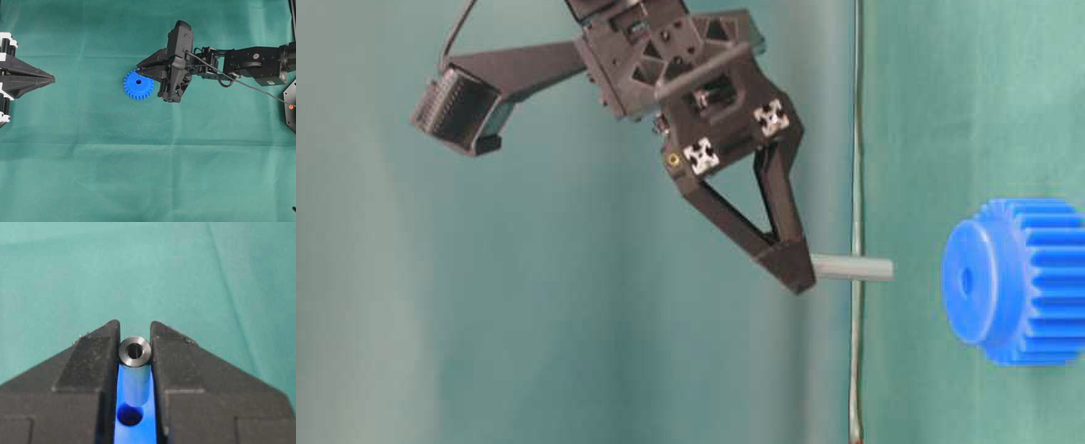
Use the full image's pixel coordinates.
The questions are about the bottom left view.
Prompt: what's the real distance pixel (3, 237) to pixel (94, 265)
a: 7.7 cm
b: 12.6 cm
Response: a

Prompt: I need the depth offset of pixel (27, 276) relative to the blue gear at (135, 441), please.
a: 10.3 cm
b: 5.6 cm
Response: a

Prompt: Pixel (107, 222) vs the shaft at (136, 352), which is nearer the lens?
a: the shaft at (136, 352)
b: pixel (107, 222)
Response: a

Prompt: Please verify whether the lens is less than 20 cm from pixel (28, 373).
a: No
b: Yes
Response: b

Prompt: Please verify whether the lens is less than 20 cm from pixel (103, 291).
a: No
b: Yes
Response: a

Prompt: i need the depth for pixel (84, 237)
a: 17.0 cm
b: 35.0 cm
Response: b

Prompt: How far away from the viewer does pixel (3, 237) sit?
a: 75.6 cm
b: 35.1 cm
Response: b

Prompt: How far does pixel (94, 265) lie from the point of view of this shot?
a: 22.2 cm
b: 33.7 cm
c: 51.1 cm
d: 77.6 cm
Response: b

